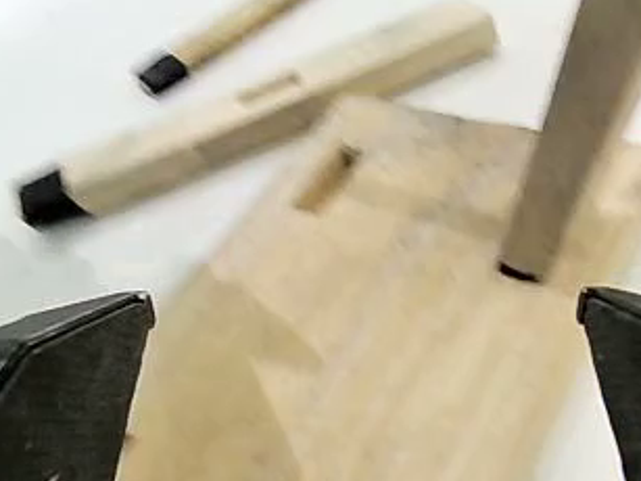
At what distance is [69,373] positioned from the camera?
81 mm

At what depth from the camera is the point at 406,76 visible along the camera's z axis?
1.008 feet

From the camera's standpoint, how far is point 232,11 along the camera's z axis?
374mm

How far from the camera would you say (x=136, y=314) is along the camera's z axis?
3.93 inches

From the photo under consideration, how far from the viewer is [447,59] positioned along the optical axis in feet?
1.02

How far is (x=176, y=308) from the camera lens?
227 mm

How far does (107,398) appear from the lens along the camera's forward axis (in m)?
0.09
